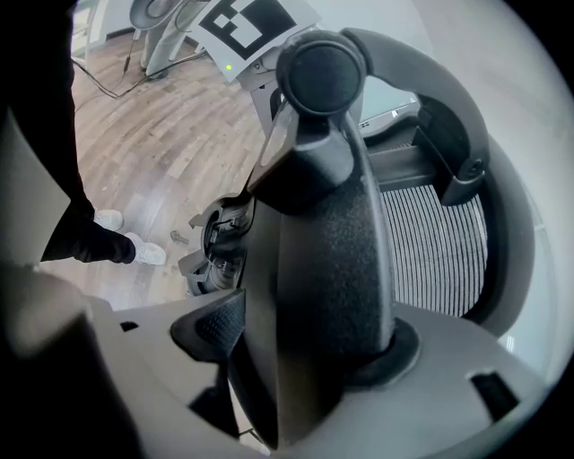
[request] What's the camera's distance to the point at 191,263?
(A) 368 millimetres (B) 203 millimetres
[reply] A
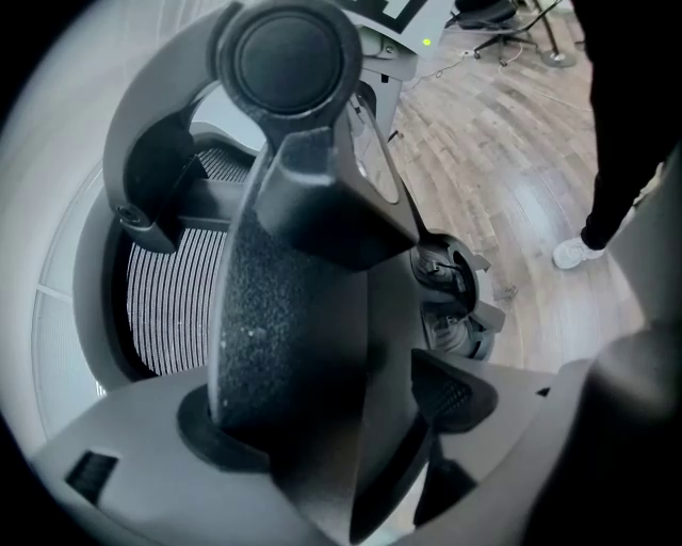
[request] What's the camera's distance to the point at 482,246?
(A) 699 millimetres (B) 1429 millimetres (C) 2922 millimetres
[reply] A
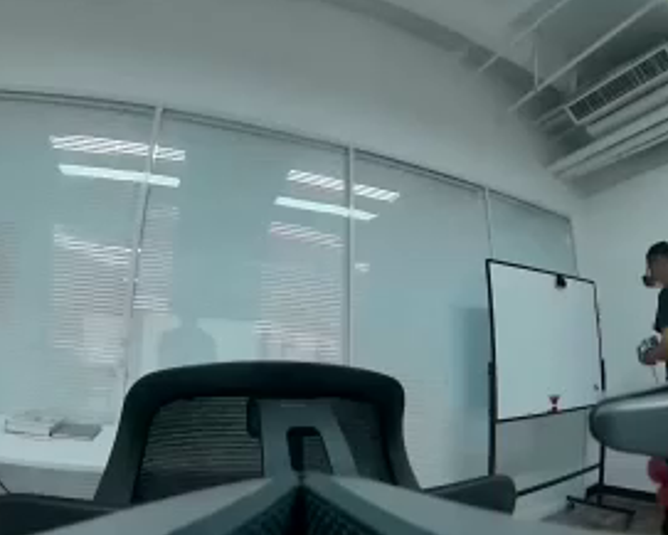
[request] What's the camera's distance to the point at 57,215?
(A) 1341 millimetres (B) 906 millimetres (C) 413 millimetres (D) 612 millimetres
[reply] A
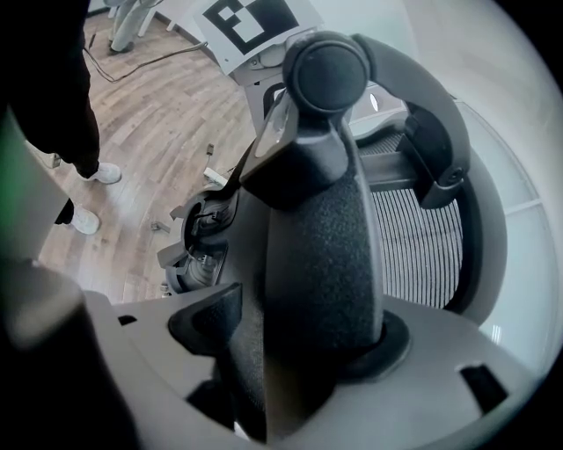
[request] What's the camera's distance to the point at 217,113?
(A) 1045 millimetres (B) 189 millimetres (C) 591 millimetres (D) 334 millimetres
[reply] A
